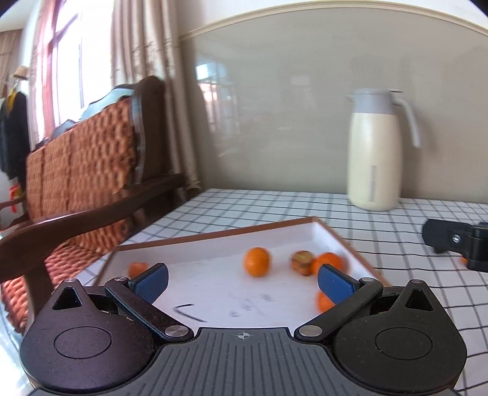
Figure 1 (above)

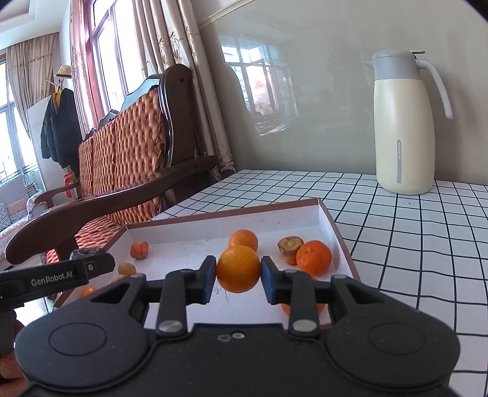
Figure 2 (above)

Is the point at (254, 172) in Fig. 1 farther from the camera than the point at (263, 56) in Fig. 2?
yes
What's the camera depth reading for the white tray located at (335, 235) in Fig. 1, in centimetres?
around 30.6 cm
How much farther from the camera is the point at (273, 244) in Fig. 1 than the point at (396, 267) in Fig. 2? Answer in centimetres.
14.9 cm
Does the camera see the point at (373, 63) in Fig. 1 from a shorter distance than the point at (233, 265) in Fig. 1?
no
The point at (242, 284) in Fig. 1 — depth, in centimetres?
around 29.1 cm
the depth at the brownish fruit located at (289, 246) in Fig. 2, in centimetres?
around 26.5 cm
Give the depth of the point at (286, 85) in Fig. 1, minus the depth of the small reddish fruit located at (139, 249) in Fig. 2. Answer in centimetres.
22.4 cm
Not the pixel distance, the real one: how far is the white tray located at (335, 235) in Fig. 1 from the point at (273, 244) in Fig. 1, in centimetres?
around 10.1 cm
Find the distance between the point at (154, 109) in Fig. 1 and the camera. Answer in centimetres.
around 62.0 cm
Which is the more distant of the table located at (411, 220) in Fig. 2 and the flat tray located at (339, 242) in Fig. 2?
the table
